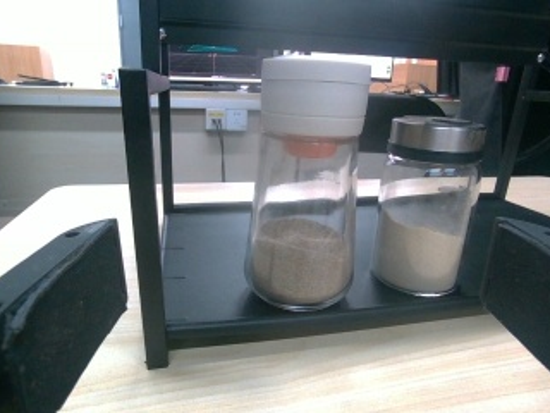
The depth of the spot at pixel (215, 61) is 200.3 cm.
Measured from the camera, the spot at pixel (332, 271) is 25.6 cm away.
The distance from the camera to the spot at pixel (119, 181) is 169.0 cm.
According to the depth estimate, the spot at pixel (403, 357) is 24.6 cm from the camera.
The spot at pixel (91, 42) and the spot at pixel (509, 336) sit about 393.0 cm from each other.
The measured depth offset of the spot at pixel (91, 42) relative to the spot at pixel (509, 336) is 308.9 cm.
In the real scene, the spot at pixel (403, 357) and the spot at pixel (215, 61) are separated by 200.7 cm, point to point.
